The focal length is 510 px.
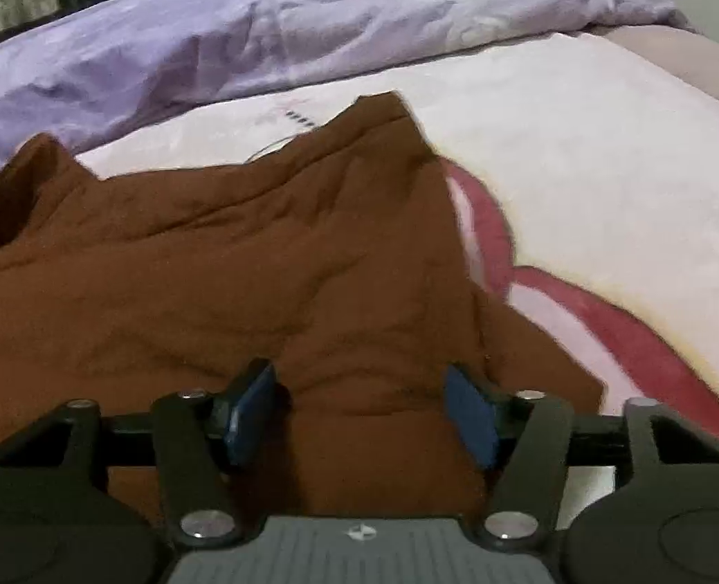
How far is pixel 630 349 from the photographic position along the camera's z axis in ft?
0.659

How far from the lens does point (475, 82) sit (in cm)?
43.3

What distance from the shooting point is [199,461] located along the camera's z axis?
2.97 inches

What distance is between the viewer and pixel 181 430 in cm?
8.6

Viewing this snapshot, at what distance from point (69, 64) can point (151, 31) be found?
0.103m

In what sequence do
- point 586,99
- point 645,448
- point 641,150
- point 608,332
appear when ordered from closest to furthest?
point 645,448, point 608,332, point 641,150, point 586,99

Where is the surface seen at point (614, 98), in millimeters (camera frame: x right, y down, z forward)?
(218, -161, 379)

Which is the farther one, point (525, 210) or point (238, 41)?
point (238, 41)

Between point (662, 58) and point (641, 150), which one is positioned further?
point (662, 58)

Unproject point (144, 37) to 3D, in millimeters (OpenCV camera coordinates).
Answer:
(-237, -273, 480)

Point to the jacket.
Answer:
(193, 288)

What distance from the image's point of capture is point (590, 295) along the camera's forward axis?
22.7 cm

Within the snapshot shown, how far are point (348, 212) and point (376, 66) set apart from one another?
1.109 ft

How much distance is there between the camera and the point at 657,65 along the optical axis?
0.436m

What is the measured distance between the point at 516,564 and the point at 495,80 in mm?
453

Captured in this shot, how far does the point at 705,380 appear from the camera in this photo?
0.594 ft

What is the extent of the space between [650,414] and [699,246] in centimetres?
21.0

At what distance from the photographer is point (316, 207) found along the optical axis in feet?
0.714
